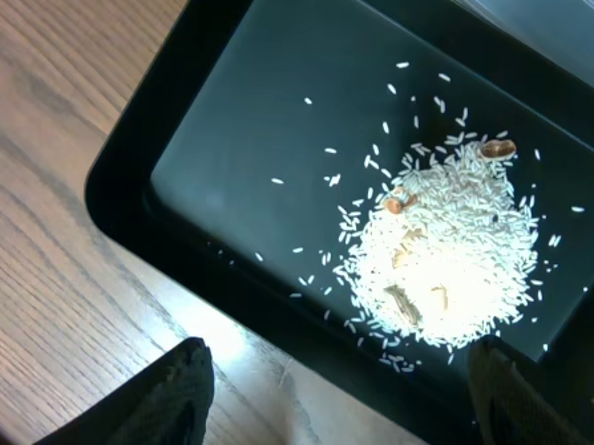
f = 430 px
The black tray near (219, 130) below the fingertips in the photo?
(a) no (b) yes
a

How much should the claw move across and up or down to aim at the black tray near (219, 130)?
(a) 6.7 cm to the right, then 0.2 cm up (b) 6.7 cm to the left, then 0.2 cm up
b

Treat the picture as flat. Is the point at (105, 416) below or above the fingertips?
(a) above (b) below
b

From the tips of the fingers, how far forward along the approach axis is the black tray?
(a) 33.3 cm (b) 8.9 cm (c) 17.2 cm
c

